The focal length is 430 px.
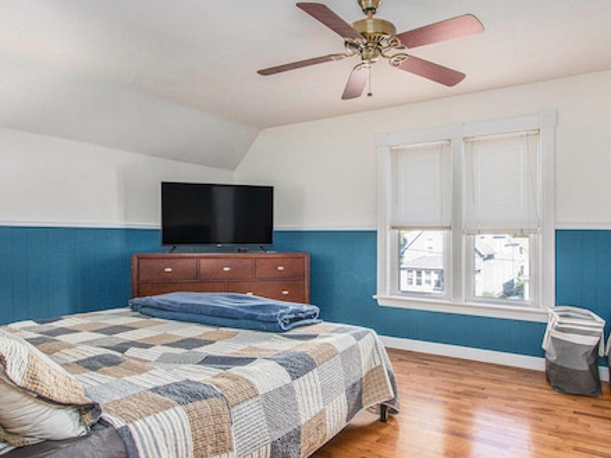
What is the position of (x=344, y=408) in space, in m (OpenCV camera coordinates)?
(0.20, 0.90, 2.13)

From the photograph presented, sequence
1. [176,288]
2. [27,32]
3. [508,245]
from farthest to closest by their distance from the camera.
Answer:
[176,288], [508,245], [27,32]

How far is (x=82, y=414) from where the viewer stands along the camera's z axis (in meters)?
1.27

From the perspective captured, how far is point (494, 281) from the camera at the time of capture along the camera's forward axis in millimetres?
3714

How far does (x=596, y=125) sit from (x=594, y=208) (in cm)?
64

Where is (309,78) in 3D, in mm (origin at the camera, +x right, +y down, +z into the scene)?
(50, -1213, 3582)

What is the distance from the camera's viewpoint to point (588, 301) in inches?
125

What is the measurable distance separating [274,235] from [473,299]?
2.47 m

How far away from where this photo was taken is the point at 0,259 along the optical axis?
3942 millimetres

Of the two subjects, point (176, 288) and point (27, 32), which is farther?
point (176, 288)

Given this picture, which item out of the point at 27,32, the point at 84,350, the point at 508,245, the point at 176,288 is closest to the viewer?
the point at 84,350

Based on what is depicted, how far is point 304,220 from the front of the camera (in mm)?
4992

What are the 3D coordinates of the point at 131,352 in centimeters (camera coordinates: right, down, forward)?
(-77, 56, 204)

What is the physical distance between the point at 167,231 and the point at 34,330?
2.26m

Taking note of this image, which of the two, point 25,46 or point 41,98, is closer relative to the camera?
point 25,46

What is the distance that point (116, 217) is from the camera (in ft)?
15.2

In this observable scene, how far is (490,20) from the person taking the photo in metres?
2.48

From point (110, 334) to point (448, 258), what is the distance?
9.28ft

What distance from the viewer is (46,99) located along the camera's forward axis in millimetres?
3800

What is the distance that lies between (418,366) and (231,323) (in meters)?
1.89

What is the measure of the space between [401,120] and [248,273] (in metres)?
2.16

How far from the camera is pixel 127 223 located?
4.73 metres

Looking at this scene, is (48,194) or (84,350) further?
(48,194)
